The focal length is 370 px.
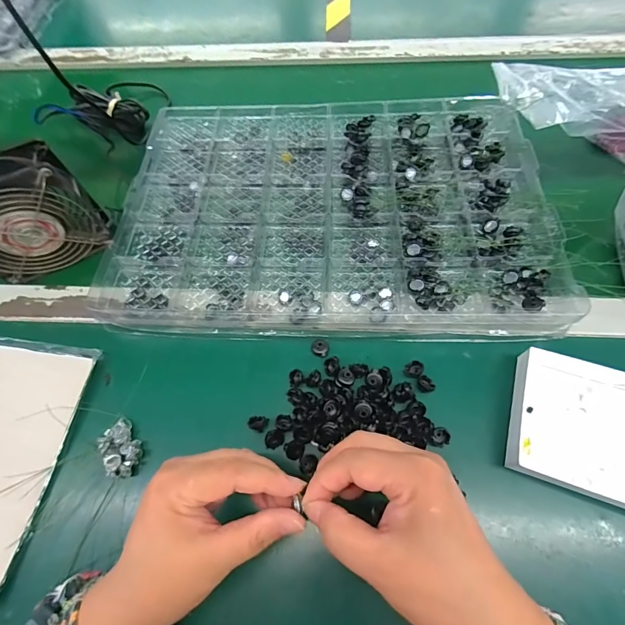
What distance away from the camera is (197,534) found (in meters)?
0.20

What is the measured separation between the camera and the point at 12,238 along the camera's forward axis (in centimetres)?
36.2

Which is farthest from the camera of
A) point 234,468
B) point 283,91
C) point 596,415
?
point 283,91

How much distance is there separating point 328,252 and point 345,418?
0.17m

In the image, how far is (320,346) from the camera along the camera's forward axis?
1.126 ft

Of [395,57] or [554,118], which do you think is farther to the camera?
[395,57]

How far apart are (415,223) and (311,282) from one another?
0.13 metres

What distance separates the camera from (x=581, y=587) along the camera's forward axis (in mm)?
260

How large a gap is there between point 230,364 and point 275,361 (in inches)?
1.68

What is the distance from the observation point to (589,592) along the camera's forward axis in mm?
259

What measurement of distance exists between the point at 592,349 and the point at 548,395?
0.09 metres

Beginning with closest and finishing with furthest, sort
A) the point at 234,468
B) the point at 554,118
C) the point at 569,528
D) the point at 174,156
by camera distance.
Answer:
1. the point at 234,468
2. the point at 569,528
3. the point at 554,118
4. the point at 174,156

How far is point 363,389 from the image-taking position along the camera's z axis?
0.33m

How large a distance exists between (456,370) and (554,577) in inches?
6.25

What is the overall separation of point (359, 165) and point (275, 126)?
5.04 inches

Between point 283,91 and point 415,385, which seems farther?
point 283,91

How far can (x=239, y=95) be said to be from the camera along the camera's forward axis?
1.783 ft

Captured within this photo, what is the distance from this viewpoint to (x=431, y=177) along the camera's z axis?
1.391ft

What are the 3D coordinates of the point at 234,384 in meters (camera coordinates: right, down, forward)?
(-0.072, 0.066, 0.341)

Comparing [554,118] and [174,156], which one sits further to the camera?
[174,156]

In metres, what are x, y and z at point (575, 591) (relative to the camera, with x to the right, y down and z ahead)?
(0.184, 0.195, 0.259)

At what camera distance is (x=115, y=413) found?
32.6cm

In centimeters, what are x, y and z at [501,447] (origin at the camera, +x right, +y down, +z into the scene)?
(15.5, 11.1, 30.3)
